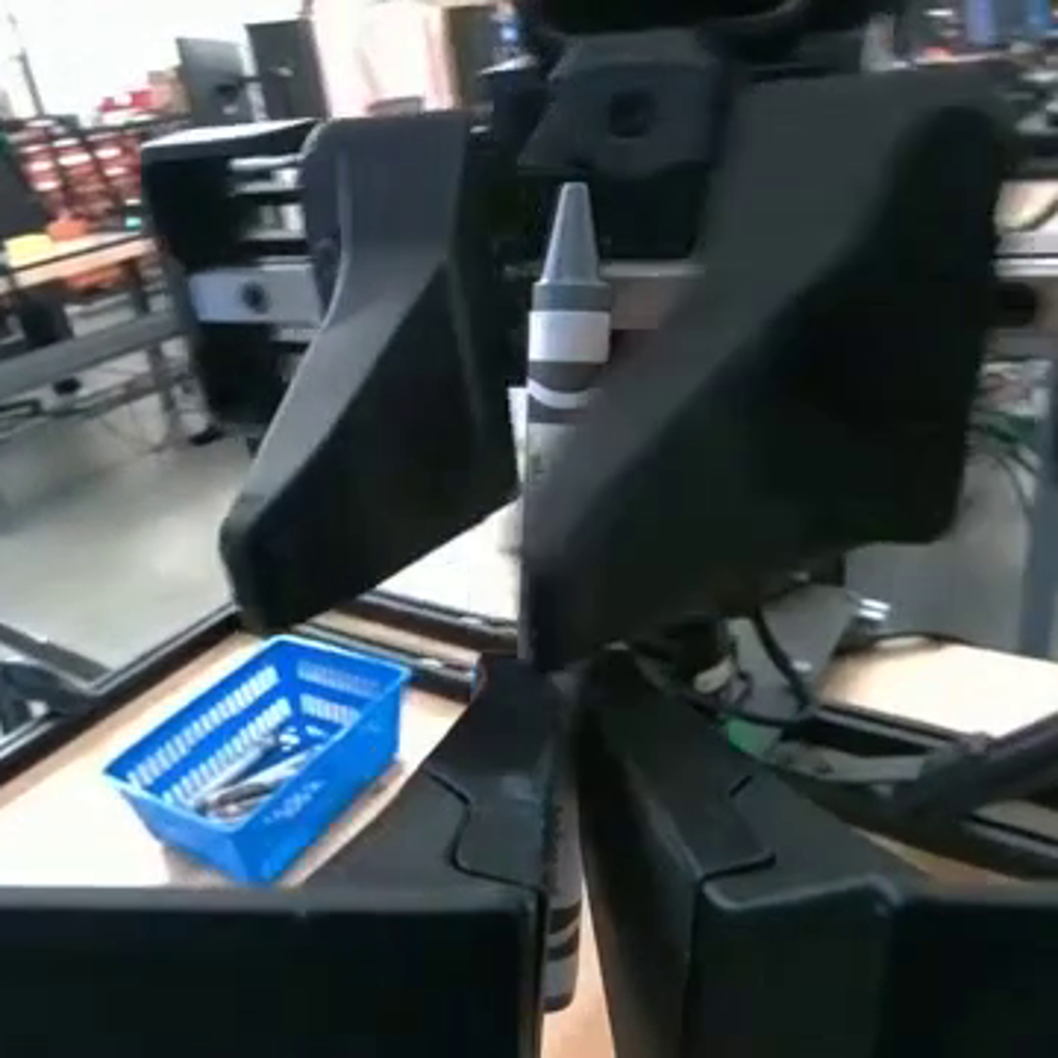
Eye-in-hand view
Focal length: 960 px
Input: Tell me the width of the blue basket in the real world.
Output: Around 6.1 inches.
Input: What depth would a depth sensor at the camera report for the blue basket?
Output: Around 24.5 inches.
